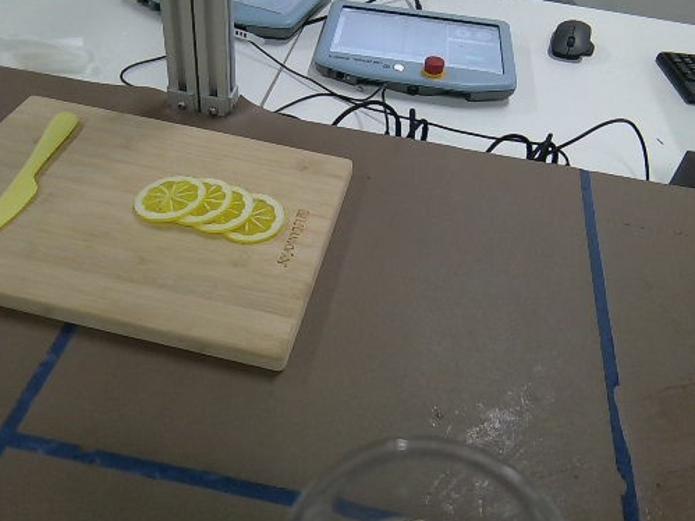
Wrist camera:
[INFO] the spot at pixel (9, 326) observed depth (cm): 47
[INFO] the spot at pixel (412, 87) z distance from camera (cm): 91
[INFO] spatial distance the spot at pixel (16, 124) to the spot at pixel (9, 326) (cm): 23
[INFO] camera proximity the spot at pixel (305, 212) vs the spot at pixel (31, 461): spot at pixel (31, 461)
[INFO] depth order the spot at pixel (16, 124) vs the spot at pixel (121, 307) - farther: spot at pixel (16, 124)
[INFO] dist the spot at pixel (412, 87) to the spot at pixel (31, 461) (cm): 70
